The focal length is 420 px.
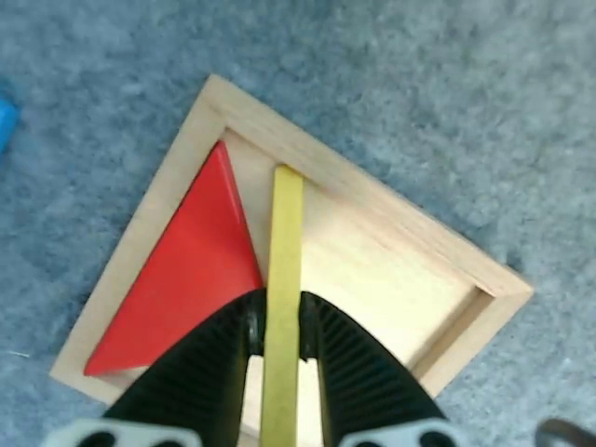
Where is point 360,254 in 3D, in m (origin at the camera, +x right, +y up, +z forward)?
(0.018, -0.010, 0.142)

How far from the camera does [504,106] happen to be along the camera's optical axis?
0.418ft

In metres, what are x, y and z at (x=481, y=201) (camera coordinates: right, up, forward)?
(0.057, 0.007, 0.138)

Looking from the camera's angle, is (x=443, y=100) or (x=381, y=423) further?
(x=443, y=100)

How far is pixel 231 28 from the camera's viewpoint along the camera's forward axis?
0.119m

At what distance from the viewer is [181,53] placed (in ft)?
0.397

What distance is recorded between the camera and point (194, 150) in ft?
0.404

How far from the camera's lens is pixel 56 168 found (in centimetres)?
13.2

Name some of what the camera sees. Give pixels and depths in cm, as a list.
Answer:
- red triangle (185,280): 13.7 cm
- square wooden tray (372,196): 12.8 cm

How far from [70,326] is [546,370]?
0.584 ft

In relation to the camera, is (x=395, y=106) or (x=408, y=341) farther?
(x=408, y=341)

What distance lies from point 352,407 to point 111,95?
10.8cm

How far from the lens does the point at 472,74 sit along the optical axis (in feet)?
0.408

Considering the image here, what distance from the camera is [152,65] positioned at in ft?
0.401

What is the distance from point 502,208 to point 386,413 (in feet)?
0.282

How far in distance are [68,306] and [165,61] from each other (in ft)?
0.303

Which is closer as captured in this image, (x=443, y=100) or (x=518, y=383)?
(x=443, y=100)

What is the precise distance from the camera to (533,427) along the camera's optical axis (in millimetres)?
171
